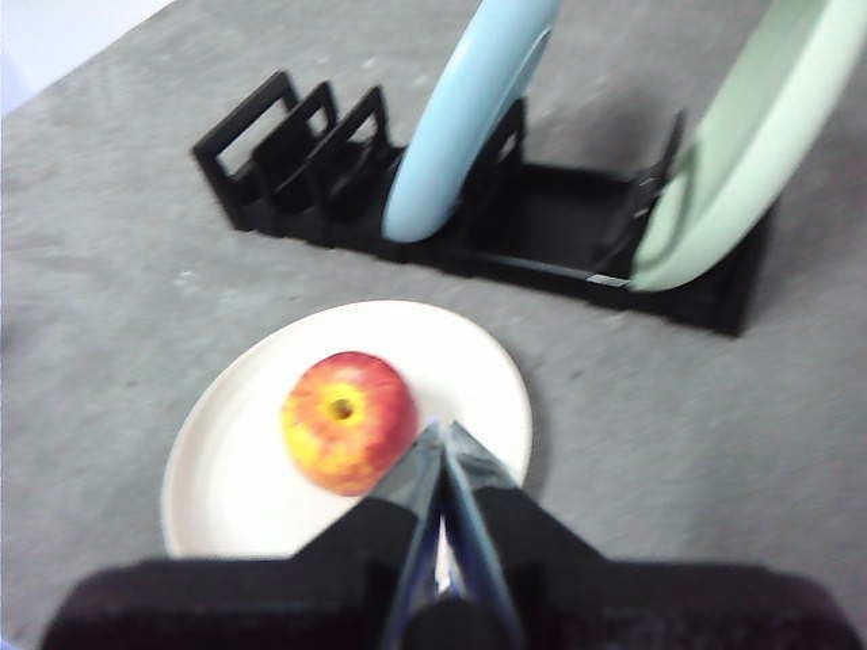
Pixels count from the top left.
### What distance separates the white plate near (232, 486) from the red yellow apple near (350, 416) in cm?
approximately 9.8 centimeters

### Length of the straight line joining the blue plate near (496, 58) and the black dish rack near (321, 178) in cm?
approximately 18.7 centimeters

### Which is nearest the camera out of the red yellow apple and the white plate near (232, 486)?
the red yellow apple

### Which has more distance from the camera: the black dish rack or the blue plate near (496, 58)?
the black dish rack

